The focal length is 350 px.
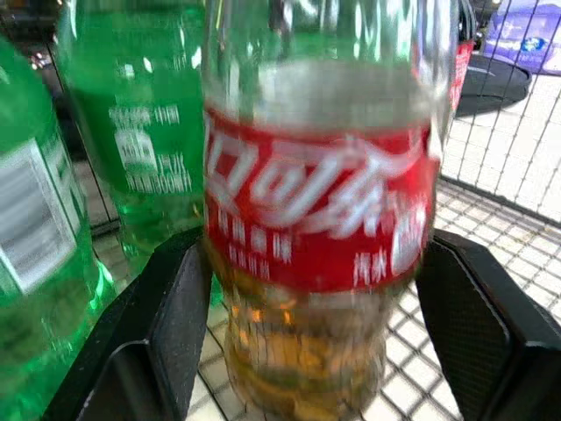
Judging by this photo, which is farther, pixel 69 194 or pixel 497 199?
pixel 497 199

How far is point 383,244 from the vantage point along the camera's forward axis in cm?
6.6

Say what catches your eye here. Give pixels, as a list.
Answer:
- glass bottle (319, 218)

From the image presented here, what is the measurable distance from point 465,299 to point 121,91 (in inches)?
3.99

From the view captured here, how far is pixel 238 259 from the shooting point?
0.07 metres

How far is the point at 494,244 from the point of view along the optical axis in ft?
0.71

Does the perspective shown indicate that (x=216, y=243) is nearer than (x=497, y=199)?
Yes

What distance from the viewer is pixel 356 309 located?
72 millimetres

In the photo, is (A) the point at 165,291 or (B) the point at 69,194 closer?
(A) the point at 165,291

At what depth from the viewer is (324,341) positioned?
7.7cm

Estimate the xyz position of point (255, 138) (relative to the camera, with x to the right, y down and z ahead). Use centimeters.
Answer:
(-0.5, -1.3, 6.2)

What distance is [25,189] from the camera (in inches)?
3.40

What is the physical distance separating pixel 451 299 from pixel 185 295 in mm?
57

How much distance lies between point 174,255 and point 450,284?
60 millimetres

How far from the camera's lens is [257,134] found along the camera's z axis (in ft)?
0.20

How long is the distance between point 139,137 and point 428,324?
0.10 m

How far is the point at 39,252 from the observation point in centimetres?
9.3

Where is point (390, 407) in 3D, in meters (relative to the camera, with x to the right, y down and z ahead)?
(0.041, 0.073, 0.127)
